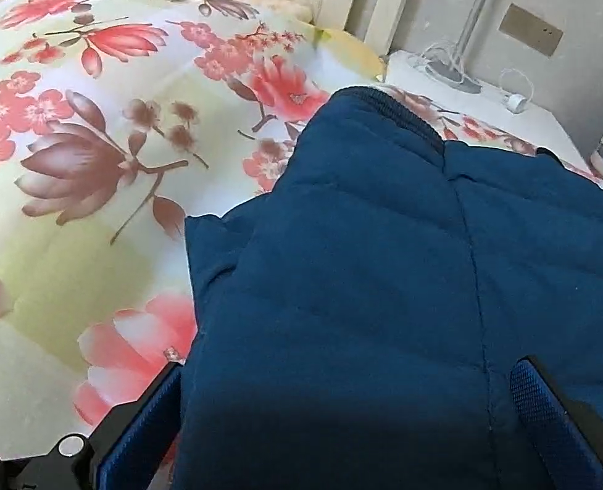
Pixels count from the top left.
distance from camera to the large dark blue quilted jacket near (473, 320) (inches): 4.2
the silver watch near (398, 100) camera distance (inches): Not found
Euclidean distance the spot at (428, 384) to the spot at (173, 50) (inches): 8.8
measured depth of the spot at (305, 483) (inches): 2.8
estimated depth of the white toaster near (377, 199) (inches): No white toaster in view
